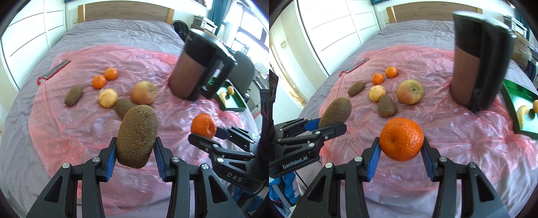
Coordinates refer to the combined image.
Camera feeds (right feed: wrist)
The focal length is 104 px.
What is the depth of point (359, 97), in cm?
33.5
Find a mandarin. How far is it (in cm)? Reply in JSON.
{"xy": [401, 139], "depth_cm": 9.0}
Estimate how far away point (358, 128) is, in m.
0.249
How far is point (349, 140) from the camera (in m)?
0.229
